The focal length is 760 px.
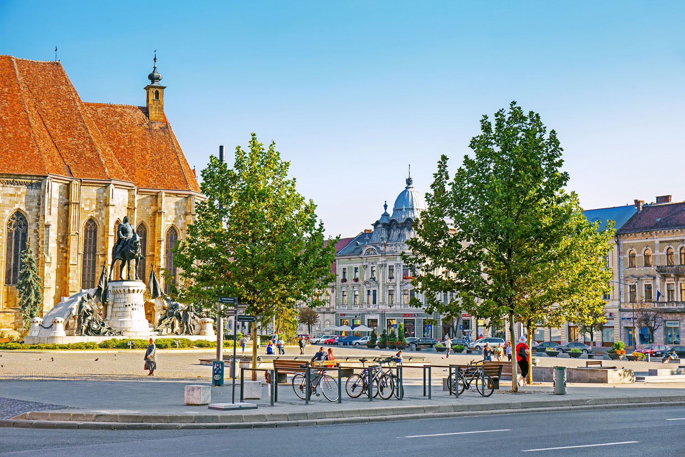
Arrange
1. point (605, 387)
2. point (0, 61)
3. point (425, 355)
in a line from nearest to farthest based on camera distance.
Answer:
point (605, 387), point (425, 355), point (0, 61)

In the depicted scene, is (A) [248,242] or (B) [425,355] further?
(B) [425,355]

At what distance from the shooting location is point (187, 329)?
166ft

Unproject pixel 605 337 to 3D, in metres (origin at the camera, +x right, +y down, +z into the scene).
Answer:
(23.47, 9.73, 68.19)

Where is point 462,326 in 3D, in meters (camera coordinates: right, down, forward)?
(12.35, 10.12, 78.81)

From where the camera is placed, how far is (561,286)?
24844 millimetres

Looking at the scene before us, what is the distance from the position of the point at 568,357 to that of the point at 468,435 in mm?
42899

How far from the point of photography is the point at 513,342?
22.5m

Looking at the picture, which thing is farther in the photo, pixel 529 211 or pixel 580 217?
pixel 580 217

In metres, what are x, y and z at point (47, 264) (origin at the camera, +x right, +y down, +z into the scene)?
(-20.57, 2.52, 53.38)

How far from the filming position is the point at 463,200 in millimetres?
23219

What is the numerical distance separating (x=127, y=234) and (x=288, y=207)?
20.1 m

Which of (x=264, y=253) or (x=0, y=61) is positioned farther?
(x=0, y=61)

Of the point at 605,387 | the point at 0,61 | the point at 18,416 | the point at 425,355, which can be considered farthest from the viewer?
the point at 0,61

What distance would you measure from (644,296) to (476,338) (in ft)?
58.1

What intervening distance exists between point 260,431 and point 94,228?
47319mm

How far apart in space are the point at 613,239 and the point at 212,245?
46.7 meters

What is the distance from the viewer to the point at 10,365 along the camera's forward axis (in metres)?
31.4

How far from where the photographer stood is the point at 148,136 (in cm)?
6700

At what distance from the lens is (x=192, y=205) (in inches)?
2554

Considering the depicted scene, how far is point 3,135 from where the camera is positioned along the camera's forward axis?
181 feet

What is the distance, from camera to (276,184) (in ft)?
87.2

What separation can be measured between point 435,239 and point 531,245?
289 cm
